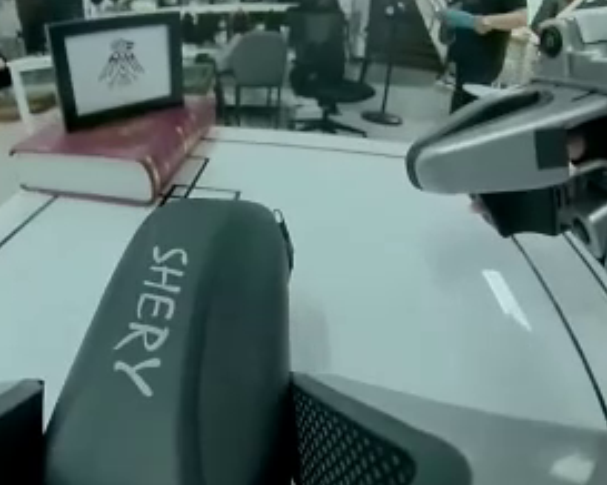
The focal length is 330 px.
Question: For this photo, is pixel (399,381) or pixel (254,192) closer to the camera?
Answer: pixel (399,381)

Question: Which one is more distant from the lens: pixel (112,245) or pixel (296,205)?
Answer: pixel (296,205)

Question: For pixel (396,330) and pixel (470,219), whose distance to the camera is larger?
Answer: pixel (470,219)

